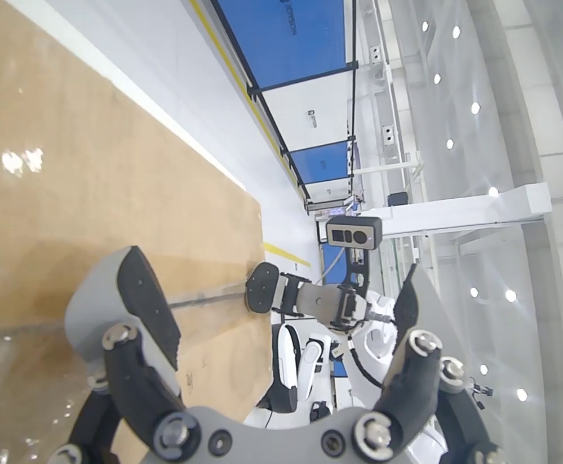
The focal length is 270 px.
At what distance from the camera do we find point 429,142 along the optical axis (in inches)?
254.88

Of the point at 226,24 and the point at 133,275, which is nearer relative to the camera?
the point at 133,275

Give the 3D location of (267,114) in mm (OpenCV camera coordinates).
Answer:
(-174, -1449, 3413)

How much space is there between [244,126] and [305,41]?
908 mm

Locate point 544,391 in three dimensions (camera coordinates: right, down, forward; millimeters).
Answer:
(4363, 2625, 3951)

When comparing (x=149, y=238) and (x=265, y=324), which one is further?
(x=265, y=324)

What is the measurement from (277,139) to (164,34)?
247.1 centimetres

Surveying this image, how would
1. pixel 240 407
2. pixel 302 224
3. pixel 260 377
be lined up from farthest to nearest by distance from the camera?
pixel 302 224
pixel 260 377
pixel 240 407

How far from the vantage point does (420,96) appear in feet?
21.350

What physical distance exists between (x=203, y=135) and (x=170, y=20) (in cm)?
68.1

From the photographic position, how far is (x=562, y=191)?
3.914m

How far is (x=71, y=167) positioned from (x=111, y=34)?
153.0cm

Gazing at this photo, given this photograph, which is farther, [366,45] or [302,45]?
[366,45]

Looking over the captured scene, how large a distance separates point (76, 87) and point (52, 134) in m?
0.029

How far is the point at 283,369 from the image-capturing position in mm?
2043

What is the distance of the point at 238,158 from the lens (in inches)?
100.34

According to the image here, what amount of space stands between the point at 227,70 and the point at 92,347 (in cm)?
287.9

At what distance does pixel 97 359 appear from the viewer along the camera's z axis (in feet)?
0.235

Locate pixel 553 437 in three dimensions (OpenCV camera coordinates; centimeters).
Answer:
(438.0, 328.4, 364.6)

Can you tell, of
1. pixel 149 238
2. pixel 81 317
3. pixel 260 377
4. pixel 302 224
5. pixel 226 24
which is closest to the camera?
pixel 81 317

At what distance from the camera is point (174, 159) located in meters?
0.198

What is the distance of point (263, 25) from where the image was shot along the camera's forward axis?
2299mm

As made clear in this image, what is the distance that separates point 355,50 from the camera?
259.3 centimetres
